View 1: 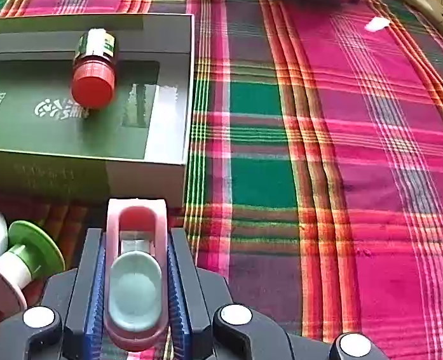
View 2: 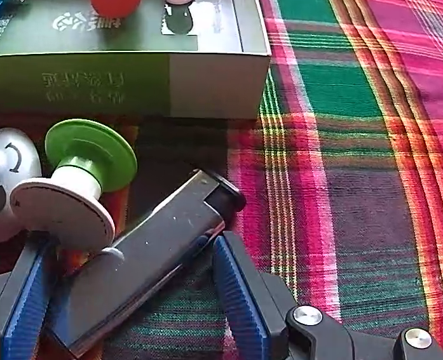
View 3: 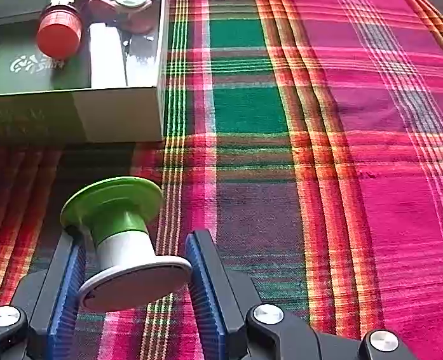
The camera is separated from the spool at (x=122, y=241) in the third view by 107 mm.
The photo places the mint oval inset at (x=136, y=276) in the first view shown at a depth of 109 mm.
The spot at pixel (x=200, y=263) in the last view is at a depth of 105 mm.
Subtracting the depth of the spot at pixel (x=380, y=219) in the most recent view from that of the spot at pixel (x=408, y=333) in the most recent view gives -32 mm.
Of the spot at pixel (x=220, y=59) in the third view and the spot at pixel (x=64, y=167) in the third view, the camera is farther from the spot at pixel (x=220, y=59) in the third view.
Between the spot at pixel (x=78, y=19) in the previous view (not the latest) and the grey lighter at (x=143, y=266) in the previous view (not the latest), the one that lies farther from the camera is the spot at pixel (x=78, y=19) in the previous view (not the latest).
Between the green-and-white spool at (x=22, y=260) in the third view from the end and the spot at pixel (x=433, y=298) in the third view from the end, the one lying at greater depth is the spot at pixel (x=433, y=298) in the third view from the end.
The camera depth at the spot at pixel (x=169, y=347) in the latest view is 131 mm.
